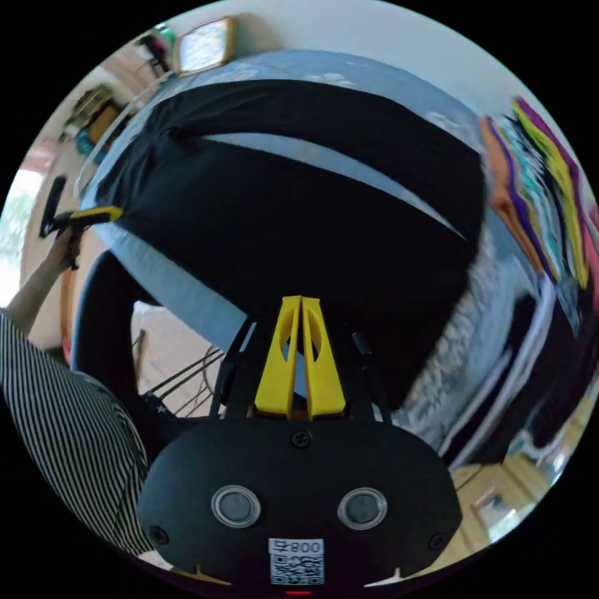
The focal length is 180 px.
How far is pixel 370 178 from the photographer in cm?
22.3

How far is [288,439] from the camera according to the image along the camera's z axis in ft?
0.145

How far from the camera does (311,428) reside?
47 mm

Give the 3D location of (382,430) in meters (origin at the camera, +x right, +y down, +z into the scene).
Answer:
(0.026, 0.041, 0.046)

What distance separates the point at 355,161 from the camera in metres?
0.225

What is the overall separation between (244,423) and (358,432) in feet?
0.120

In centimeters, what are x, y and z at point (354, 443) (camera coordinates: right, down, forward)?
(1.6, 4.3, 4.3)

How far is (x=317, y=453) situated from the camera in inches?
1.60

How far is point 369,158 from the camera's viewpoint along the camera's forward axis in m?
0.222

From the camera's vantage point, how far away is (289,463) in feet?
0.125

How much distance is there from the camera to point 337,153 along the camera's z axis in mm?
227

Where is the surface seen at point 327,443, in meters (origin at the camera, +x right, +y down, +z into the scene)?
(0.007, 0.042, 0.043)

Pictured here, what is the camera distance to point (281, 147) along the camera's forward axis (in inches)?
9.12
